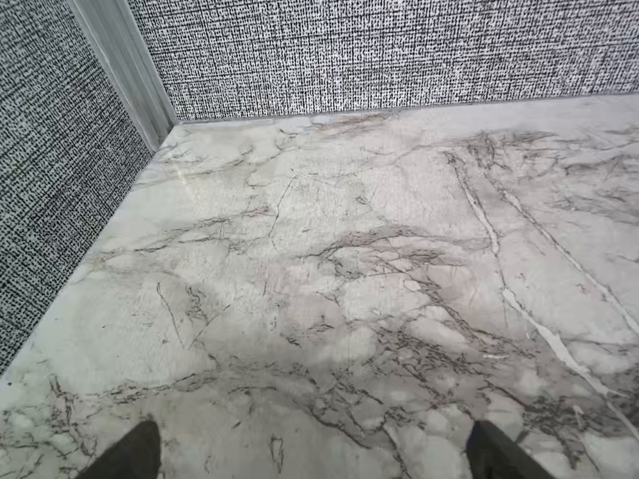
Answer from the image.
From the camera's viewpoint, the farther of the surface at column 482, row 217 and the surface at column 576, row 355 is the surface at column 482, row 217.
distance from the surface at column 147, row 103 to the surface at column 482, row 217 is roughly 406 millimeters
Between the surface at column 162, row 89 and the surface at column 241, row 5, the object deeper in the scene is the surface at column 162, row 89.
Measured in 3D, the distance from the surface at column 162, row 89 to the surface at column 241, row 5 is 145 millimeters.
